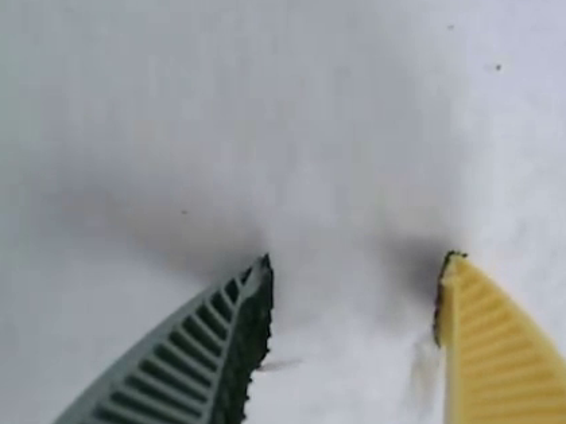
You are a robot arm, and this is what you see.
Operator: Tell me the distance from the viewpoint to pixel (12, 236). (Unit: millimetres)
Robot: about 140 mm
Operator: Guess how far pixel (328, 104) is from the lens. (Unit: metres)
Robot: about 0.130 m
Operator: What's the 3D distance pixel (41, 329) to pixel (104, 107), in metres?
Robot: about 0.054 m
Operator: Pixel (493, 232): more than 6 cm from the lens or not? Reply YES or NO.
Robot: YES
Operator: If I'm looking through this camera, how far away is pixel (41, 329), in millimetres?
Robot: about 146 mm
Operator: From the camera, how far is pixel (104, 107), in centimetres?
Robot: about 13.3 cm
